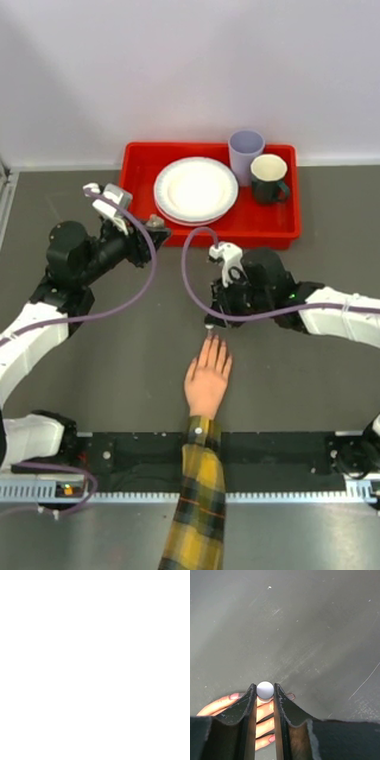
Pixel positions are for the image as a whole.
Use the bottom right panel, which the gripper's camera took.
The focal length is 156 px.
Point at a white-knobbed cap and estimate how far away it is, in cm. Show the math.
Location: (265, 690)
Edges: (265, 681), (265, 702)
Apparent size = 702 − 681 = 21 px
Physical size ≈ 1.8 cm
Distance = focal length × physical size / apparent size = 156 × 1.8 / 21 = 13.4 cm
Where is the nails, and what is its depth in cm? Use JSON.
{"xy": [235, 696], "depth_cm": 22.2}
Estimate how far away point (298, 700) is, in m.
0.198
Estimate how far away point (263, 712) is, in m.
0.197
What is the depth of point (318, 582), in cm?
18.7
